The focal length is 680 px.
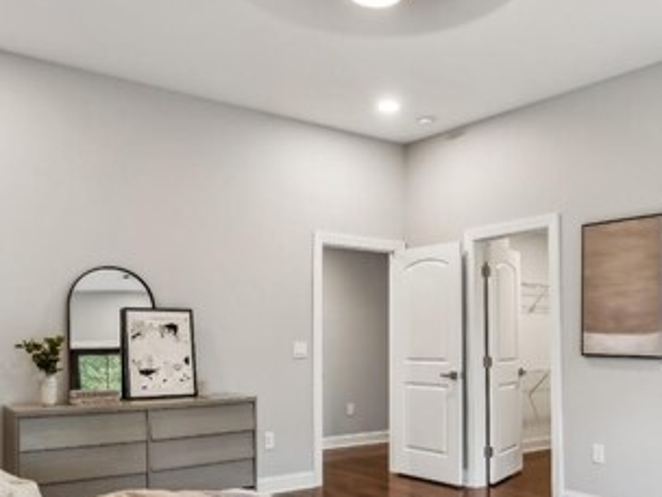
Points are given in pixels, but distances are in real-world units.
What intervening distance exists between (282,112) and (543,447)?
14.1 ft

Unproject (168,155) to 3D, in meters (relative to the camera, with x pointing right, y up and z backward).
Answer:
(-1.11, 0.62, -4.98)

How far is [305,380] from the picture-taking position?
17.5 ft

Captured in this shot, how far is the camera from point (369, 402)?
25.0ft

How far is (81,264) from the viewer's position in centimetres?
456

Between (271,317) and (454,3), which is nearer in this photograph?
(454,3)

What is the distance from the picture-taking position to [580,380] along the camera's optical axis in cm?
444

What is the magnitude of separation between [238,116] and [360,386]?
11.7 feet

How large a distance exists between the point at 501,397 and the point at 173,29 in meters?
3.58

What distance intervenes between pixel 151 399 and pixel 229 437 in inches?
22.2

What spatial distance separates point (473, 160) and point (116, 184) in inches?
105

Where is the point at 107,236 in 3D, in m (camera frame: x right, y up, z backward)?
(-1.45, 0.06, -4.67)

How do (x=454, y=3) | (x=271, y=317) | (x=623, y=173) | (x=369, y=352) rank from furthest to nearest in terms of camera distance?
(x=369, y=352)
(x=271, y=317)
(x=623, y=173)
(x=454, y=3)

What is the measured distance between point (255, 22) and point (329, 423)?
15.3ft

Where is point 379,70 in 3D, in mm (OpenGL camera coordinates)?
(333, 1120, -4511)

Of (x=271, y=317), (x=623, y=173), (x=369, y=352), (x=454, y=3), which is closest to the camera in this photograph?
(x=454, y=3)

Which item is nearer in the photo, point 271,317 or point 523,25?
point 523,25

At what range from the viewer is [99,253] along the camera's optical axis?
4.62 metres

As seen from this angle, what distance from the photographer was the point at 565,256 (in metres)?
4.67

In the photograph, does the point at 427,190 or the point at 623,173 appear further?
the point at 427,190

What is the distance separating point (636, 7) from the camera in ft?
11.6

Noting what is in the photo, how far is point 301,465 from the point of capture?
5.22 meters

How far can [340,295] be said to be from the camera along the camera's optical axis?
765 centimetres
